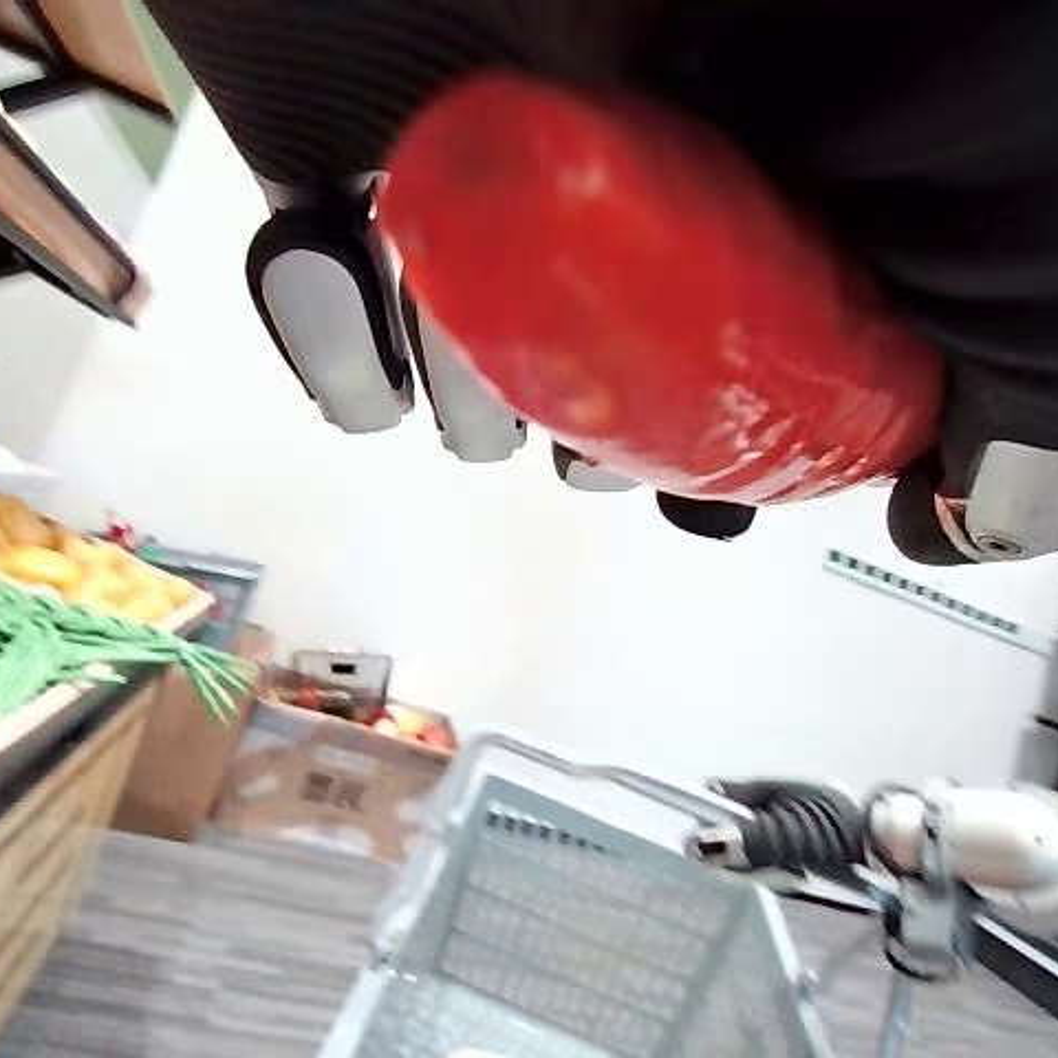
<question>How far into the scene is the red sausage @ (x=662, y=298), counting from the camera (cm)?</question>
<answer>5.5cm</answer>
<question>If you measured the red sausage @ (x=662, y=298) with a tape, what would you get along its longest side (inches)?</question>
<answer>2.3in</answer>
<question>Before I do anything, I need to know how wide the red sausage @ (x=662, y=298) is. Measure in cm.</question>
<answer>2.8cm</answer>
